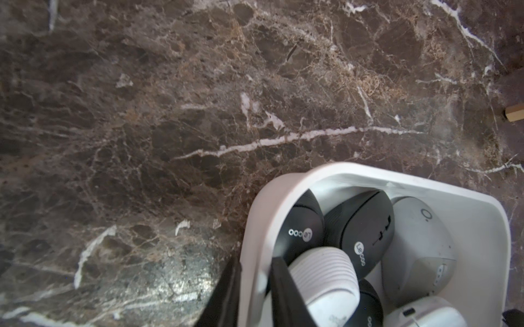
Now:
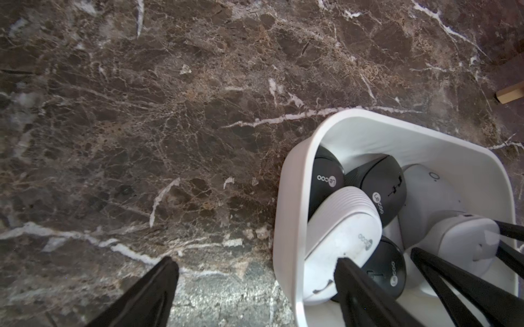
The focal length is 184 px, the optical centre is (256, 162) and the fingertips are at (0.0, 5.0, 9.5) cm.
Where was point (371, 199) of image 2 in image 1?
[352, 254]
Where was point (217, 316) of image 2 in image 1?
out of view
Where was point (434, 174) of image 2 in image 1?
[427, 212]
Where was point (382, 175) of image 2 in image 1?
[369, 218]
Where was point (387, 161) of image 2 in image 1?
[376, 200]
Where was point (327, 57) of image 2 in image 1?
[318, 64]
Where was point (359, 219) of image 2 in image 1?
[332, 299]
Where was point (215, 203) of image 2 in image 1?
[163, 253]
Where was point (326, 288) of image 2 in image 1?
out of view
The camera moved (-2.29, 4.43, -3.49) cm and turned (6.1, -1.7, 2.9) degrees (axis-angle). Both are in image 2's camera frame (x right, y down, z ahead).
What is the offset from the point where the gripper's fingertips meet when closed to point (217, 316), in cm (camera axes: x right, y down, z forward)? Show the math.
Same point in image 1: out of view, so can't triangulate
Depth by eye ≈ 15.3 cm
Right of the camera ≈ -3.2 cm
Down from the camera ≈ 12.0 cm
Offset = (right, down, depth) - fingertips = (-3.2, 12.0, 15.3) - (0.0, 5.0, 9.5) = (-3.2, 7.0, 5.8) cm
Would closing now pinch that exact spot? no
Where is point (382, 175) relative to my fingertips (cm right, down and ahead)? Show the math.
Same point in image 1: (369, 218)
Lens distortion: small
Corrected for the turn = (369, 218) rotated by (-6.1, 1.7, -2.9) degrees = (385, 235)
Disparity in y = 235 - 175 = 60 px
Pixels from centre = 235 - 162 = 73 px
Depth = (focal length · move down - pixels from centre · move ahead) / disparity = (184 · 4.43 - 73 · (-3.49)) / 60 = (815.12 - (-254.77)) / 60 = 1069.89 / 60 = 17.8 cm
Right of the camera ≈ 12.3 cm
Down from the camera ≈ 1.1 cm
Offset = (right, down, depth) - fingertips = (12.3, 1.1, 17.8) - (0.0, 5.0, 9.5) = (12.3, -3.9, 8.3) cm
Would closing now pinch that exact spot? no
